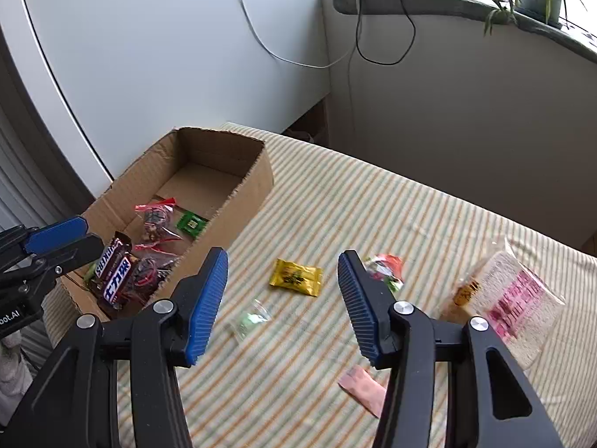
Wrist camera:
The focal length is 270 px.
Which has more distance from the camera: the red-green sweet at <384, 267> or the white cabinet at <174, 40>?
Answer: the white cabinet
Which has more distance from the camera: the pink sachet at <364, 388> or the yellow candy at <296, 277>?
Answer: the yellow candy
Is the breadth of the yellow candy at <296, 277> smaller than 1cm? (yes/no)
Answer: no
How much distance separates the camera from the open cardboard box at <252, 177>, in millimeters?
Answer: about 272mm
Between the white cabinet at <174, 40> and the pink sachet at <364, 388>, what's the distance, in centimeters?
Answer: about 47.8cm
